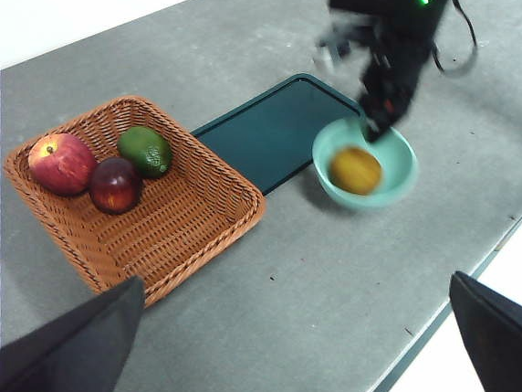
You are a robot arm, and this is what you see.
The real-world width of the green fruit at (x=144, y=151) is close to 2.0 in.
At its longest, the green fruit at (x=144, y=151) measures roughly 2.9 in.
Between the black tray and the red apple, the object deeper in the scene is the black tray.
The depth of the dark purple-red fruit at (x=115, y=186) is 19.0 in.
